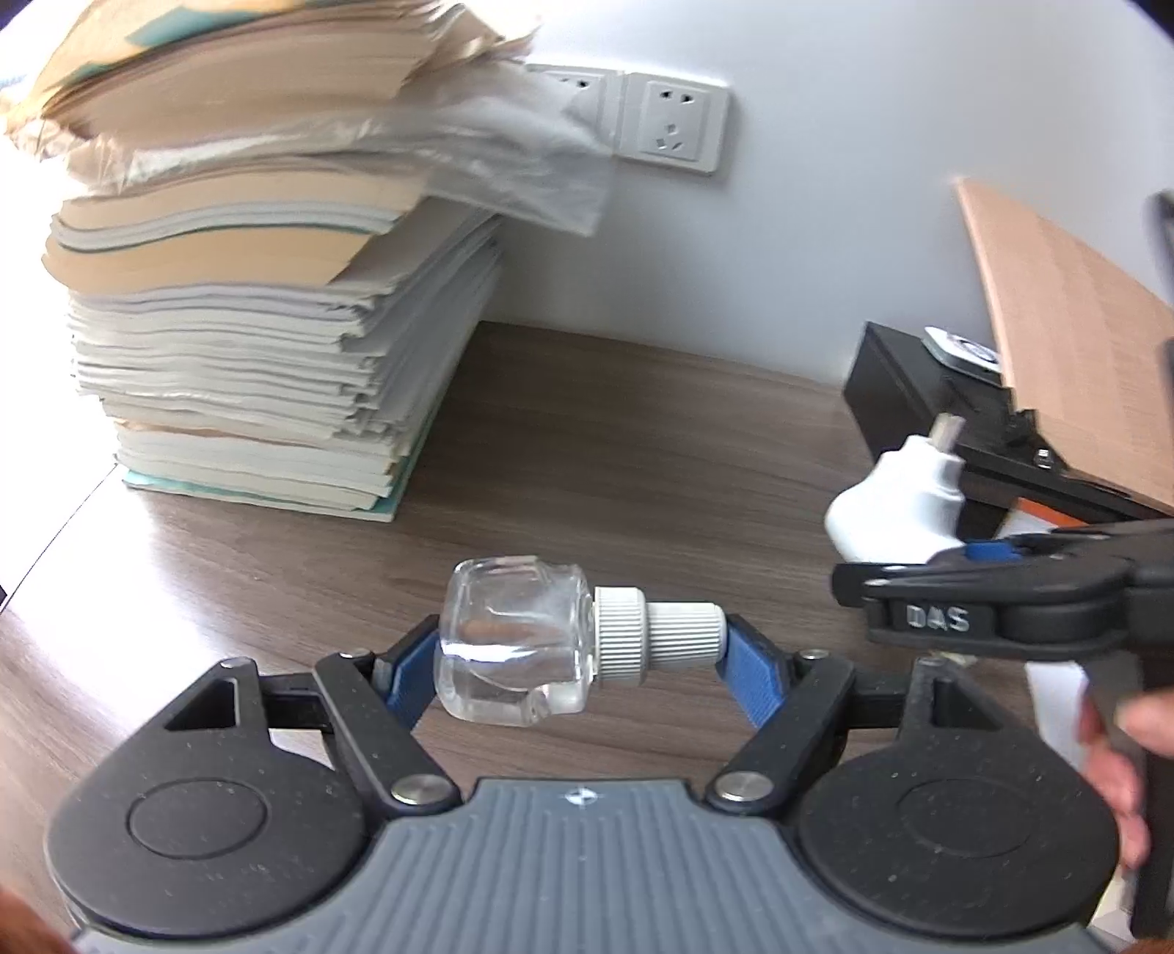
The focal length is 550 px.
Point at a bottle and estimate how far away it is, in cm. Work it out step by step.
Pixel: (527, 637)
Edge pixels: (440, 630), (692, 666)
Span in pixels = √((692 - 440)² + (666 - 630)²) = 255 px
Actual span ≈ 6.4 cm
Depth = focal length × actual span / span in pixels = 550 × 6.4 / 255 = 13.8 cm
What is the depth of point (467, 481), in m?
0.322
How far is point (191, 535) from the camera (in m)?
0.259
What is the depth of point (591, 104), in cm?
36.5
